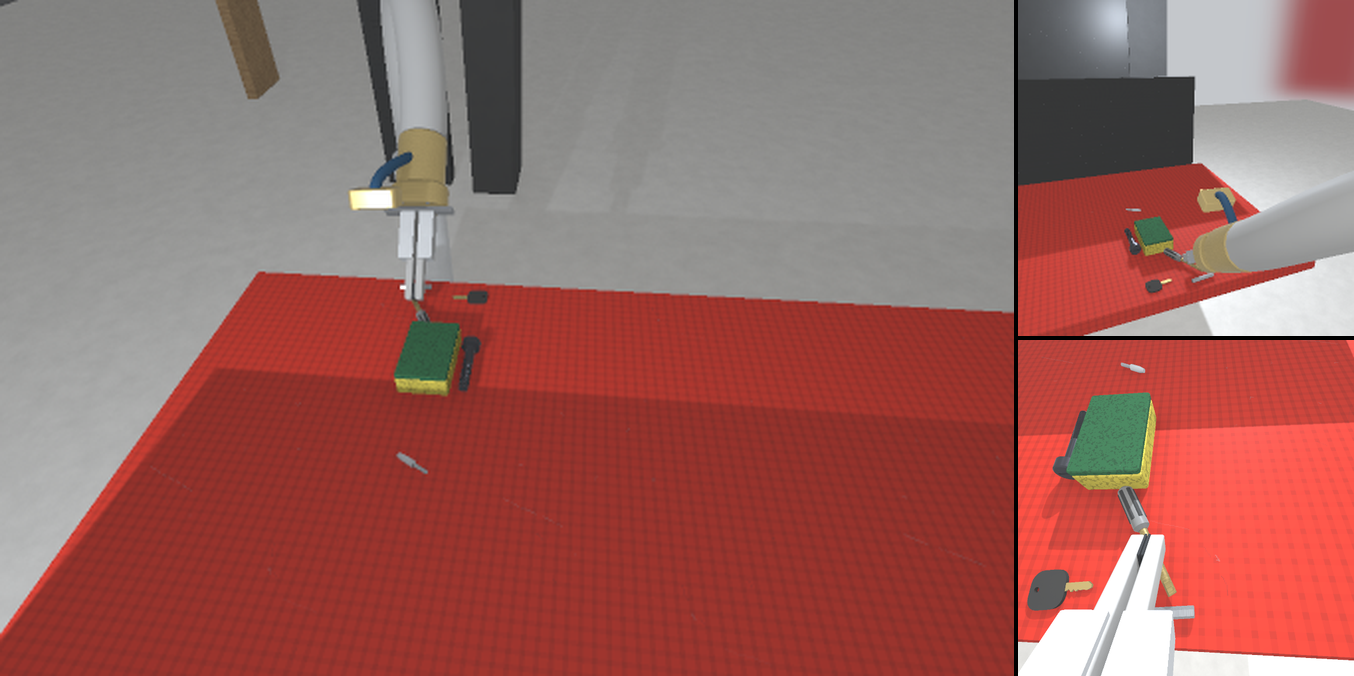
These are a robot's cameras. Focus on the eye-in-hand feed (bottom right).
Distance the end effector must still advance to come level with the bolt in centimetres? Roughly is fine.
Approximately 6cm.
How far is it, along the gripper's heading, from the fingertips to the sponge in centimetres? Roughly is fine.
6cm or so.
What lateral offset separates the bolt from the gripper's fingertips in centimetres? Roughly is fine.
Best guess: 8cm left.
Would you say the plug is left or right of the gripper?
Should be left.
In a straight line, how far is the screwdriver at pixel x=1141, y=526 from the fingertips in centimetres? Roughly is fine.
Looks like 2cm.
